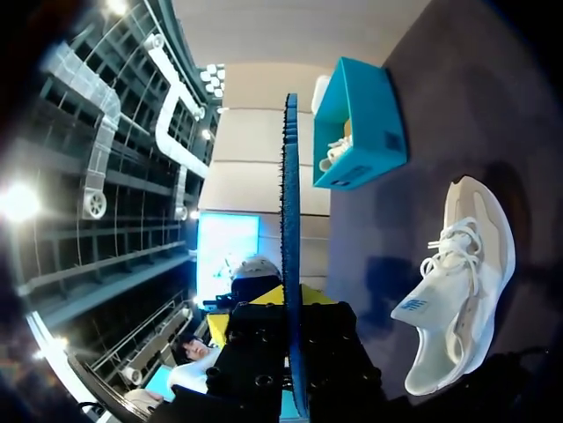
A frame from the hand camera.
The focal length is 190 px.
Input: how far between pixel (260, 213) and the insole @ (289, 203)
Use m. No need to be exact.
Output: 1.9m.
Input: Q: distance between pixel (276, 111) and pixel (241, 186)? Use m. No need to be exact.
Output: 1.2m.
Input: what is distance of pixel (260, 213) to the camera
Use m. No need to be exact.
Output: 1.9m.
